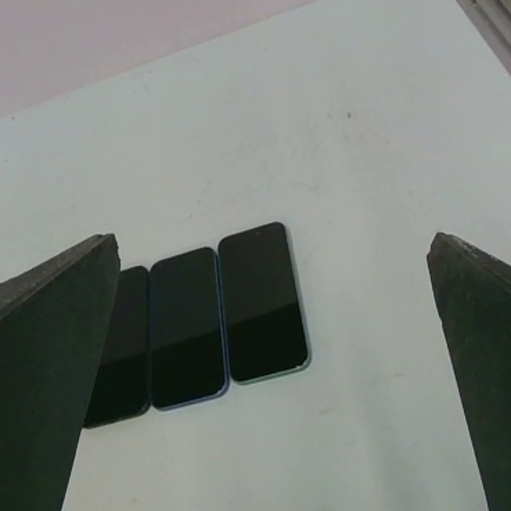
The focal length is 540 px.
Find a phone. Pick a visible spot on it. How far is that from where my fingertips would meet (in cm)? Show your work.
Where the fingertips would meet: pixel (271, 247), depth ≈ 14.9 cm
Phone: pixel (262, 301), depth ≈ 48.4 cm
Ahead = object depth − fingertip depth = 48.4 − 14.9 = 33.5 cm
Right of the fingertips ≈ -1.1 cm
Down from the fingertips ≈ 8.5 cm
Total distance = √(ahead² + right² + down²) = √(33.5² + (-1.1)² + 8.5²) = 34.6 cm
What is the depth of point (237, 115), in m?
0.66
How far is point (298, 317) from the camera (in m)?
0.46
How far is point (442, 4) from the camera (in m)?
0.67
